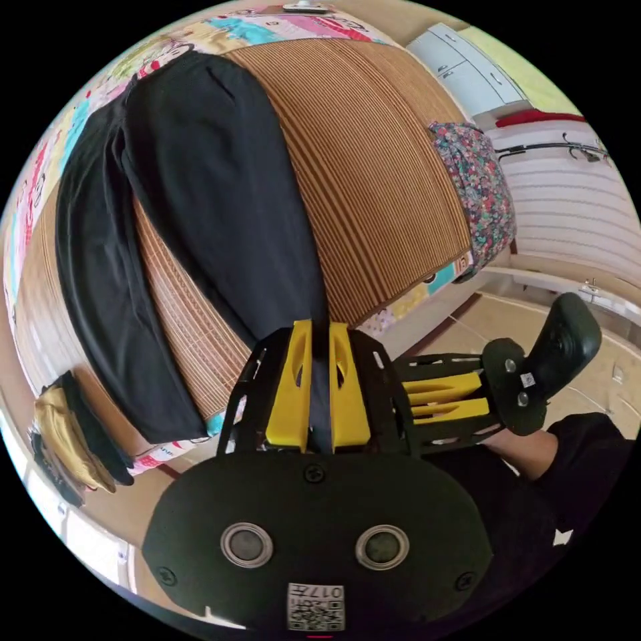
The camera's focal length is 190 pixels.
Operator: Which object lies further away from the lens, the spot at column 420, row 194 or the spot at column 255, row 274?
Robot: The spot at column 420, row 194
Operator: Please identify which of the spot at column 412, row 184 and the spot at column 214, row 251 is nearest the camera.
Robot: The spot at column 214, row 251
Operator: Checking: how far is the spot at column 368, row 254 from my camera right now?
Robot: About 347mm
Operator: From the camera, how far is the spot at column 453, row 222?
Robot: About 399mm
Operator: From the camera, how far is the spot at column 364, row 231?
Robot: About 333mm
